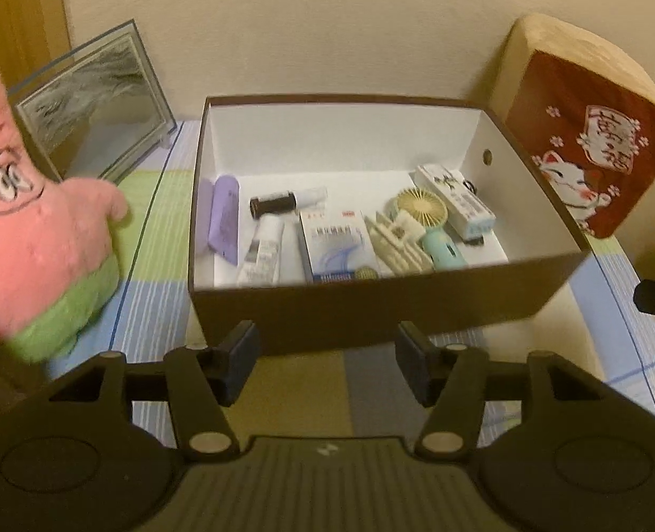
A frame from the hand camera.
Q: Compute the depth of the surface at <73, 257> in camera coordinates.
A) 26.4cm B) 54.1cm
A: A) 26.4cm
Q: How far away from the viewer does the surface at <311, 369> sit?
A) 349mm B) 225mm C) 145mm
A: A) 349mm
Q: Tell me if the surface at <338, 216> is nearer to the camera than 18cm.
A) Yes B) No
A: B) No
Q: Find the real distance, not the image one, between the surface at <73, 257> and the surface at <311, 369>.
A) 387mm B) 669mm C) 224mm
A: C) 224mm
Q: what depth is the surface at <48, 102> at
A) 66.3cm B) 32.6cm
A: B) 32.6cm
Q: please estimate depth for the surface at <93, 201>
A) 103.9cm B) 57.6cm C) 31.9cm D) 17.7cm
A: C) 31.9cm
